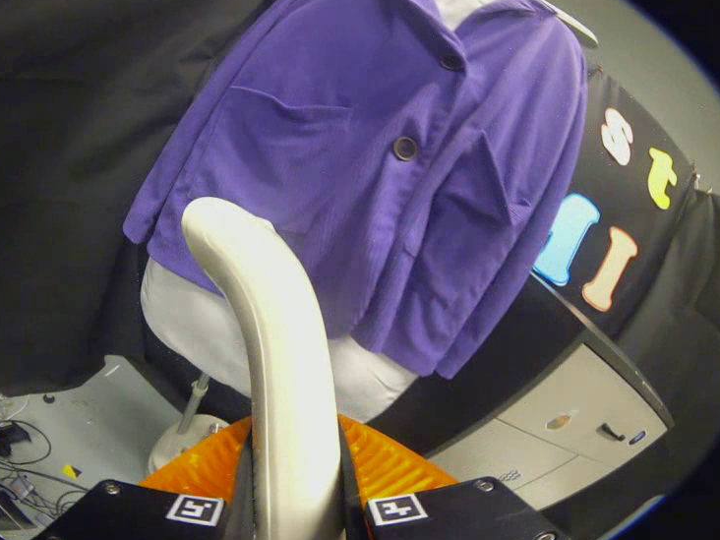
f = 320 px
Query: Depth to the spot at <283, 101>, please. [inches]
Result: around 9.7in
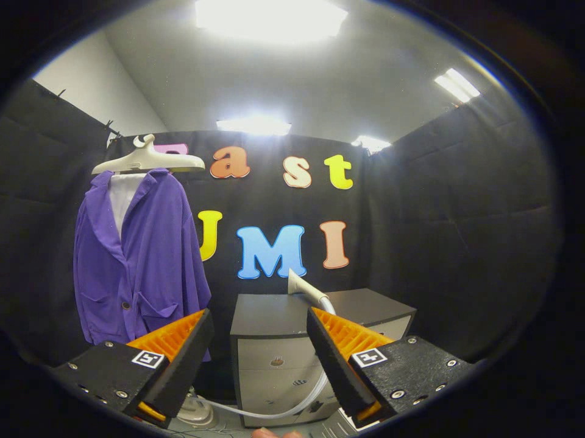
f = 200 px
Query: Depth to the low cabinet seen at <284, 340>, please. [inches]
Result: around 14.7in
